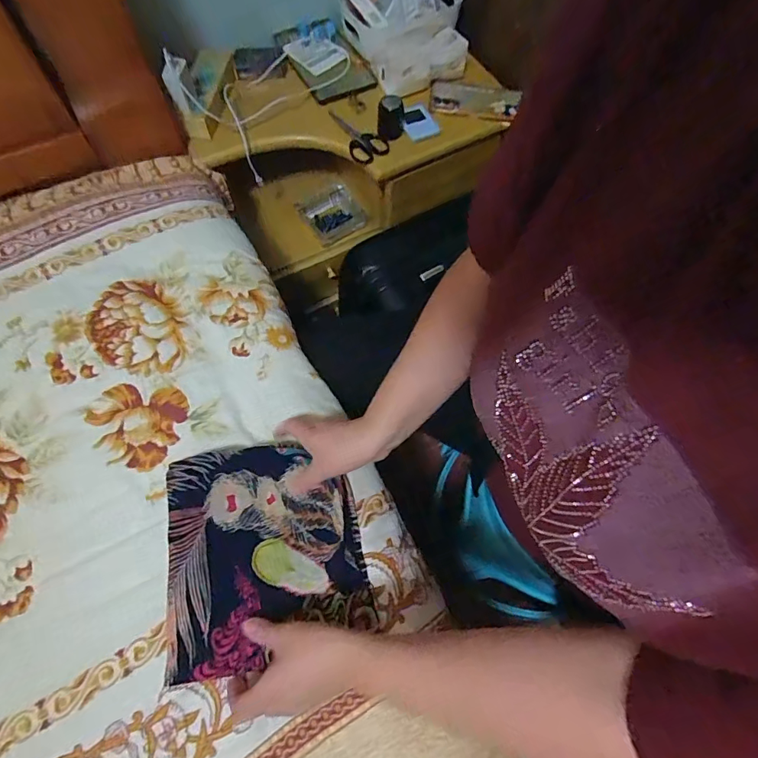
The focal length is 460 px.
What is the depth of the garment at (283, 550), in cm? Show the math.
Endpoints: (265, 443), (264, 668)
Real size ≈ 22.9 cm
Apparent size = √((265 − 264)² + (668 − 443)²) = 225 px
Depth = focal length × real size ÷ apparent size = 460 × 22.9 ÷ 225 = 46.8 cm
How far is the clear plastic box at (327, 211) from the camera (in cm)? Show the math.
Endpoints: (309, 227), (357, 201)
Real size ≈ 10.4 cm
Apparent size = √((357 − 309)² + (227 − 201)²) = 55 px
Depth = focal length × real size ÷ apparent size = 460 × 10.4 ÷ 55 = 87.0 cm
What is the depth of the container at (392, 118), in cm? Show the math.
Endpoints: (390, 95), (389, 141)
Real size ≈ 7.4 cm
Apparent size = √((390 − 389)² + (141 − 95)²) = 46 px
Depth = focal length × real size ÷ apparent size = 460 × 7.4 ÷ 46 = 74.0 cm
